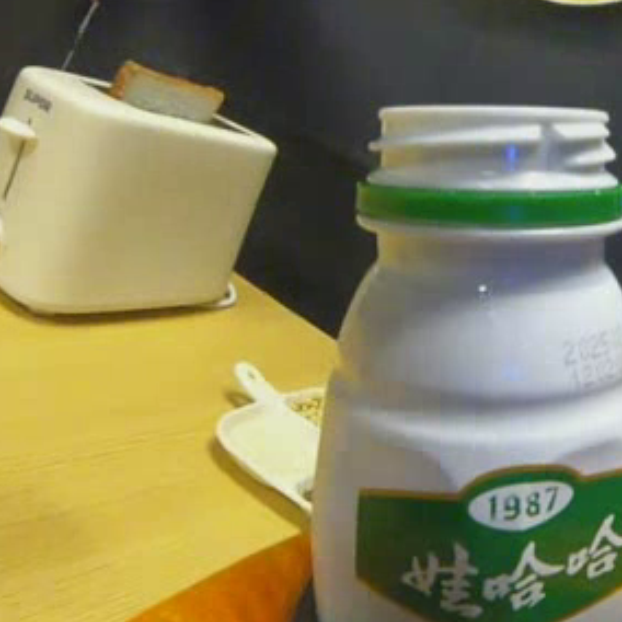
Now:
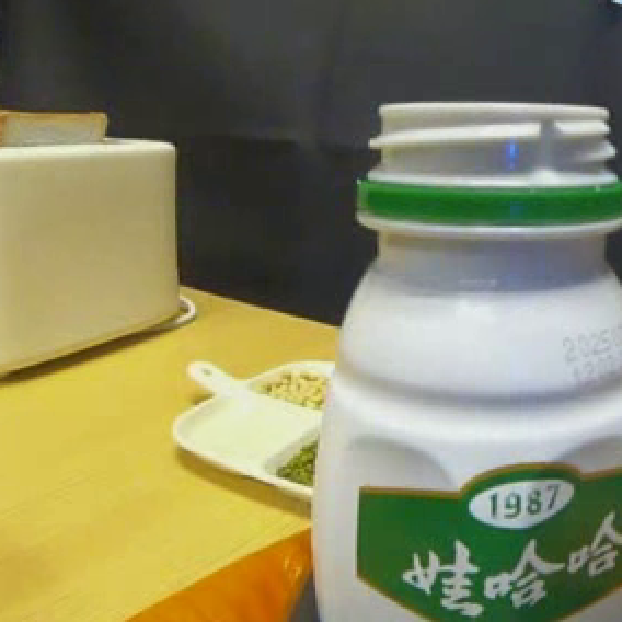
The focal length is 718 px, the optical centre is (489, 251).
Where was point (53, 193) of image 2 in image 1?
[159, 163]
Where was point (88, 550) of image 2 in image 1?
[120, 526]
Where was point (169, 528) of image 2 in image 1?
[194, 519]
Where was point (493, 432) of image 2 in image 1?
moved
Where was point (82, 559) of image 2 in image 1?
[113, 533]
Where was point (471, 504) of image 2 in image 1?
moved
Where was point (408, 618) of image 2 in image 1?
moved
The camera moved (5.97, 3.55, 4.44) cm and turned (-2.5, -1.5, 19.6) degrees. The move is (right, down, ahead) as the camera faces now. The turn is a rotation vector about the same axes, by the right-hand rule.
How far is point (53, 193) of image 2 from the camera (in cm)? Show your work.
Same point in image 1: (159, 163)
Lens distortion: too large to triangulate
Estimated depth ≈ 40.7 cm
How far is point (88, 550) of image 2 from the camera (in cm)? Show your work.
Same point in image 1: (120, 526)
Lens distortion: too large to triangulate
Estimated depth ≈ 23.5 cm
